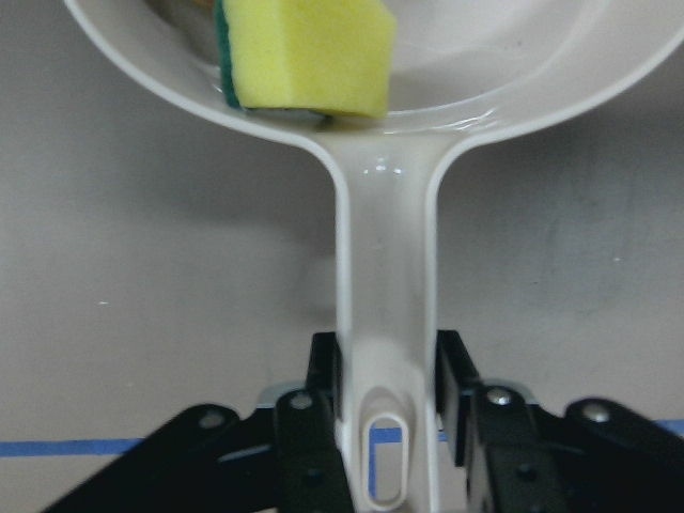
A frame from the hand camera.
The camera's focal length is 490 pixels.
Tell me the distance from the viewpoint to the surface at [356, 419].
Close to 154 mm.
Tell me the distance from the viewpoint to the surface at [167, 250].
Close to 231 mm.
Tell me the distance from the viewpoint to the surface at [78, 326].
Close to 236 mm.
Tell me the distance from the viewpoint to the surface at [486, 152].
Close to 227 mm.
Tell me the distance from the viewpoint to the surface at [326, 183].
Close to 227 mm.
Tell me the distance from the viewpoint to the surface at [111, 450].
Close to 252 mm.
